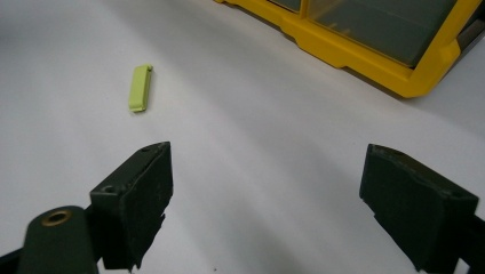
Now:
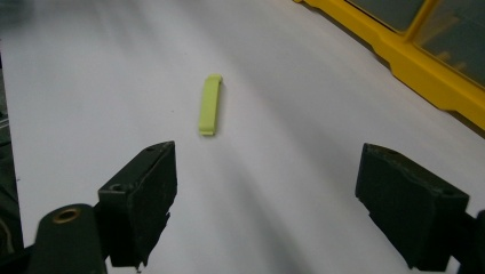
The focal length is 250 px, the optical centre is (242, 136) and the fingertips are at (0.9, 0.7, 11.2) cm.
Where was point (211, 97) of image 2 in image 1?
[139, 80]
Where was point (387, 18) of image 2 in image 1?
[285, 2]
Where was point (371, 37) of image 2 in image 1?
[277, 19]
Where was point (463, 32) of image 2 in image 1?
[347, 6]
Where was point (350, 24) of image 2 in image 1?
[260, 12]
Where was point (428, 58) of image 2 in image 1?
[321, 29]
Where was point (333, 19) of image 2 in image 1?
[250, 12]
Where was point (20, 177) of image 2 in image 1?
out of view
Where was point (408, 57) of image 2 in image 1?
[306, 30]
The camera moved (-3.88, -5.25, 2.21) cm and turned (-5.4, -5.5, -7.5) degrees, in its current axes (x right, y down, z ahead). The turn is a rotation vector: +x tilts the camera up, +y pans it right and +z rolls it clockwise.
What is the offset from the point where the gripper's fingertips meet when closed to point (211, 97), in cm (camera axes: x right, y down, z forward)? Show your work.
In image 1: (139, 80)
Lens distortion: small
With the camera's turn undone = (139, 80) rotated by (5.4, 5.5, 7.5) degrees = (173, 45)
Disparity in y = 45 - 97 = -52 px
Pixels from centre = 45 - 136 = -91 px
Depth = (focal length * move down - pixels from centre * move ahead) / disparity = (250 * (-5.25) - (-91) * 2.21) / (-52) = (-1312.5 - (-201.11)) / (-52) = -1111.39 / (-52) = 21.4 cm
Right of the camera = (x - centre x) * depth / focal length = (211 - 242) * 21.4 / 250 = -2.7 cm
Down from the camera = (y - centre y) * depth / focal length = (97 - 136) * 21.4 / 250 = -3.3 cm
Offset = (right, down, depth) - fingertips = (-2.7, -3.3, 21.4) - (0.9, 0.7, 11.2) = (-3.6, -4.0, 10.2) cm
Between the fingers? no
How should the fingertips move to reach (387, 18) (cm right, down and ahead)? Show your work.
In image 1: (285, 2)
Lens distortion: small
With the camera's turn undone = (285, 2) rotated by (5.4, 5.5, 7.5) degrees = (334, -25)
Disparity in x = 334 - 387 = -53 px
Pixels from centre = 334 - 242 = 92 px
Depth = (focal length * move right - pixels from centre * move ahead) / disparity = (250 * (-3.88) - 92 * 2.21) / (-53) = (-970 - 203.32) / (-53) = -1173.32 / (-53) = 22.1 cm
Right of the camera ≈ 13.0 cm
Down from the camera ≈ -10.6 cm
Offset = (right, down, depth) - fingertips = (13.0, -10.6, 22.1) - (0.9, 0.7, 11.2) = (12.1, -11.3, 10.9) cm
Between the fingers? no
